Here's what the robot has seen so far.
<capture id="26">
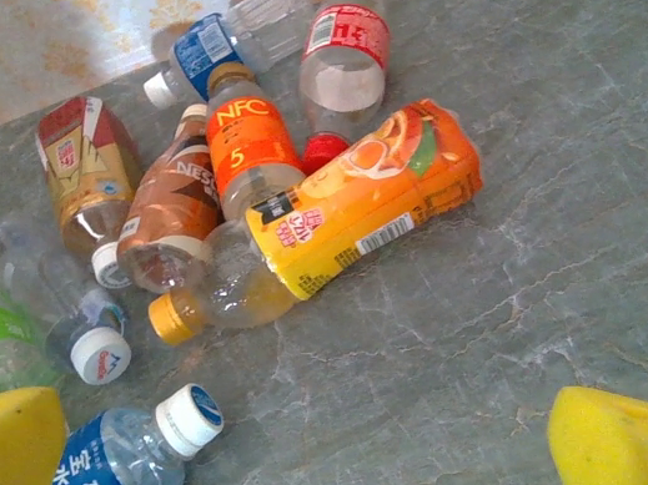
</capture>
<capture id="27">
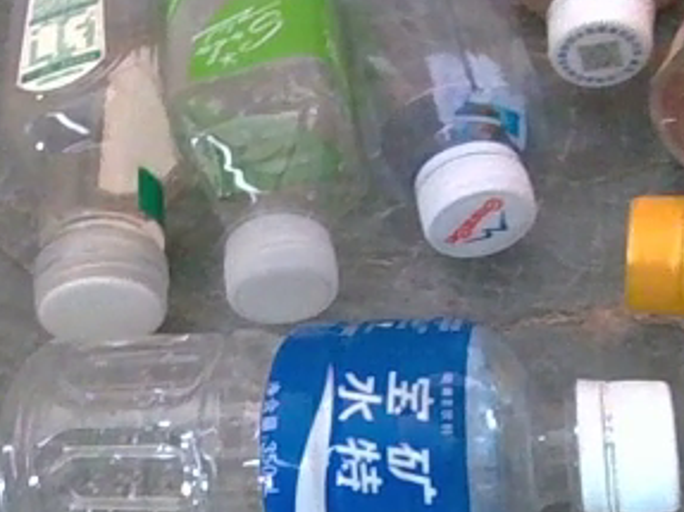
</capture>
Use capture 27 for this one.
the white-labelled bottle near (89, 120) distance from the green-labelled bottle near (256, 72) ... 5.8 centimetres
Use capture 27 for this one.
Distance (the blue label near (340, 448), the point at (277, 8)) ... 15.0 centimetres
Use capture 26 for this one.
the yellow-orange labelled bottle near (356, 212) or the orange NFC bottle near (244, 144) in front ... the yellow-orange labelled bottle
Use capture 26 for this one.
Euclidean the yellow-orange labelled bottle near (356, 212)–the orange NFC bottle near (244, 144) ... 9.4 centimetres
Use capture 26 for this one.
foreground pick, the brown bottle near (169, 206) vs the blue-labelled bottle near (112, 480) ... the blue-labelled bottle
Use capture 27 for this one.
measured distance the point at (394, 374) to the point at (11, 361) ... 16.8 centimetres
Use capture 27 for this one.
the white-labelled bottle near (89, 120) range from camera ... 29.4 centimetres
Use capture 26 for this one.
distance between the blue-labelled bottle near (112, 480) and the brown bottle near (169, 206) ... 15.5 centimetres
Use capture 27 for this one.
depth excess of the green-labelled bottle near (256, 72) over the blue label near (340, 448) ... 7.7 centimetres
